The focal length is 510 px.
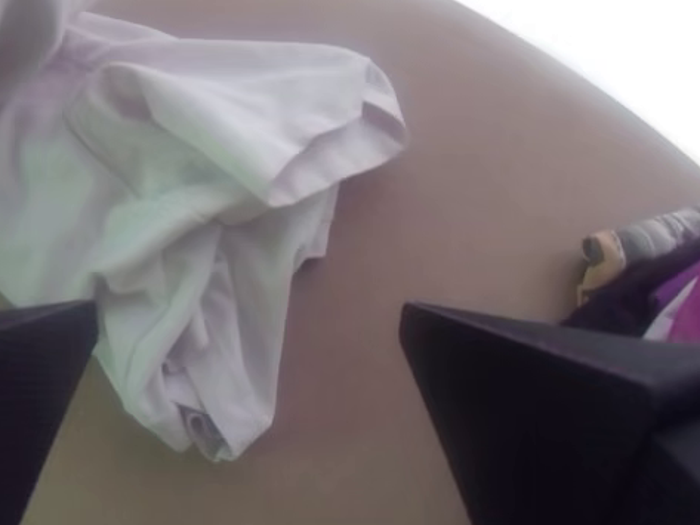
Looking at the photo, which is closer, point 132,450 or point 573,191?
point 132,450

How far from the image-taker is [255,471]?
0.295 meters

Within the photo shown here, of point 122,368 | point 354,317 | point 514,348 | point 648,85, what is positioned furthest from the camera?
point 648,85

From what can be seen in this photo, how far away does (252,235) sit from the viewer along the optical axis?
0.299 m

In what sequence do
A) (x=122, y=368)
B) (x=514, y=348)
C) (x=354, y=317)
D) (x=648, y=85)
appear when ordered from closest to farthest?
(x=514, y=348), (x=122, y=368), (x=354, y=317), (x=648, y=85)

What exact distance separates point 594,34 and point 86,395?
2.011 feet

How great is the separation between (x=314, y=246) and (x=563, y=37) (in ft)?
1.325

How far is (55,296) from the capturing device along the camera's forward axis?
0.282m

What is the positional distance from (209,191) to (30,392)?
0.729 ft

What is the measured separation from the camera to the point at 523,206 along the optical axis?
35.8 centimetres

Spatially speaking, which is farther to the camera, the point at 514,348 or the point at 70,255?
the point at 70,255

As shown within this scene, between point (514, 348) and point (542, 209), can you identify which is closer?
point (514, 348)

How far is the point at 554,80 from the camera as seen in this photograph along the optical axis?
38.9 centimetres

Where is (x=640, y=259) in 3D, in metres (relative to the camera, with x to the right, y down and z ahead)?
(0.204, 0.006, 0.315)

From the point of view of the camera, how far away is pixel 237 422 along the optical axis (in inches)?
10.39

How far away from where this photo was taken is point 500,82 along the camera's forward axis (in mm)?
380

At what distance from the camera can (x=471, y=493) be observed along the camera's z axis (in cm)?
8.7

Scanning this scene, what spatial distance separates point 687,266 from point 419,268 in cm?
19.7

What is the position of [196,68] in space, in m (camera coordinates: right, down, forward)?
(-0.101, -0.129, 0.310)

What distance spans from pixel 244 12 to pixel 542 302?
318 mm

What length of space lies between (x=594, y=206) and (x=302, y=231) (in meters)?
0.232

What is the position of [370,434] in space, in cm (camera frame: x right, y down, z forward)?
(1.6, 10.8, 31.0)

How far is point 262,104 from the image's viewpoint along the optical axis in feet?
0.980
